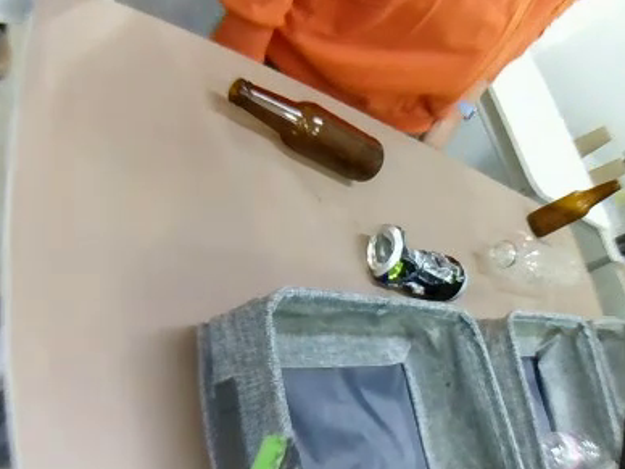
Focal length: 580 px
line length pixel x=332, y=355 to pixel x=588, y=107 (centimeters) ... 348.5
measured depth of pixel x=174, y=44 (centimeters) ... 56.8
viewer distance to pixel x=118, y=79 (centimeters) ... 49.0
pixel x=588, y=107 or pixel x=63, y=33 farther away ... pixel x=588, y=107
measured depth of pixel x=616, y=70 (centimeters) ... 314.1
pixel x=585, y=278 ↔ pixel x=616, y=70 distance (centimeters) ... 256.3
